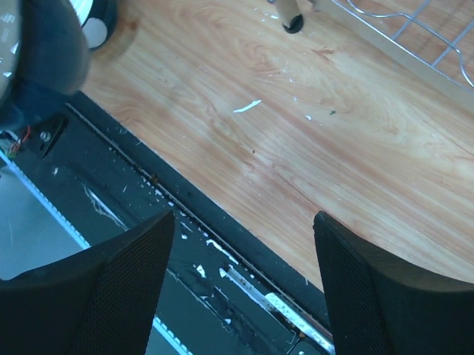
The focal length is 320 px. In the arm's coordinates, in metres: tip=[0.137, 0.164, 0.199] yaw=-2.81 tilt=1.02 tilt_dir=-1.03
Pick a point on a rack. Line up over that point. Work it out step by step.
Rack: at (449, 38)
Going straight down, the gripper lands at: (308, 215)
Error right in the image ≈ 0.138 m
Error up in the image ≈ 0.166 m
Image right, in the arm's axes = (cos(yaw), sin(yaw)) = (cos(-2.81), sin(-2.81)) = (-0.946, -0.326)
Image up, in the arm's axes = (-sin(yaw), cos(yaw)) = (0.326, -0.946)
Move = error right * image right + error up * image up = 0.138 * (-0.946, -0.326) + 0.166 * (0.326, -0.946) = (-0.076, -0.202) m
Goal = tip + move = (0.137, 0.164) + (-0.076, -0.202) = (0.061, -0.038) m
Distance to move = sqrt((-0.076)^2 + (-0.202)^2) = 0.216 m
Lined up before moving (within 0.02 m)? 0.216 >= 0.02, so no
